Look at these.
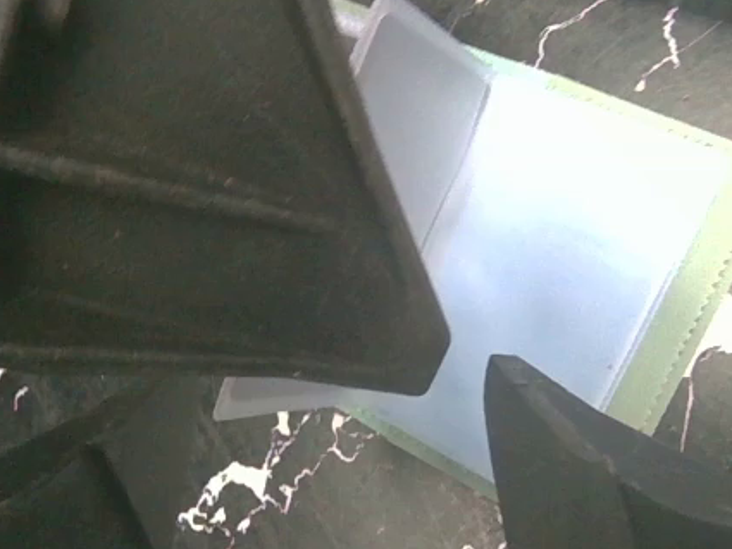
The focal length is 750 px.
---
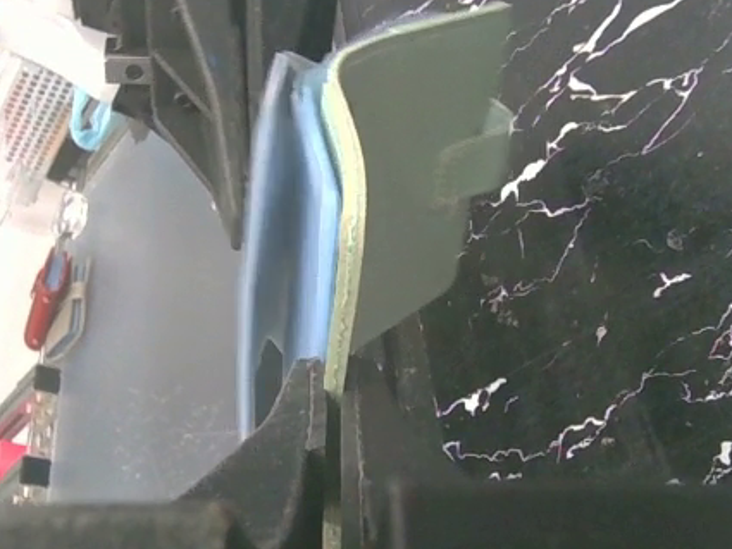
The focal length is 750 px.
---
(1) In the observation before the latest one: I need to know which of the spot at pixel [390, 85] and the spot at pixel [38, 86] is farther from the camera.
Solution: spot at pixel [390, 85]
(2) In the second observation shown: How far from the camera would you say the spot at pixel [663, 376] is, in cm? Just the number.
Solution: 28.7
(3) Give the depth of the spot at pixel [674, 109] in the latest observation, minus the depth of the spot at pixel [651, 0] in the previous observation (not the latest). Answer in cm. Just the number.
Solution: 13.7
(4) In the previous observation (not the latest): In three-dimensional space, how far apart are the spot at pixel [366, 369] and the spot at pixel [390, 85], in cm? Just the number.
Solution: 7.5
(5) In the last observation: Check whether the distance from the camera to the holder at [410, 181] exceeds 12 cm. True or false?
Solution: true
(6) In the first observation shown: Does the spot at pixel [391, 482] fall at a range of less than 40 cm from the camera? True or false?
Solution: true
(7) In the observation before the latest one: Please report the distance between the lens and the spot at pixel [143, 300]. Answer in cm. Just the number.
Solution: 9.7
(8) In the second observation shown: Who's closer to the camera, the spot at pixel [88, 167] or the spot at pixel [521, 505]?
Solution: spot at pixel [521, 505]
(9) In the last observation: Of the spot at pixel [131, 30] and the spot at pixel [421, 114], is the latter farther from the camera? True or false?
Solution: false
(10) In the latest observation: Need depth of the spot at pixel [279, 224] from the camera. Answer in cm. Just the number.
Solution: 17.1
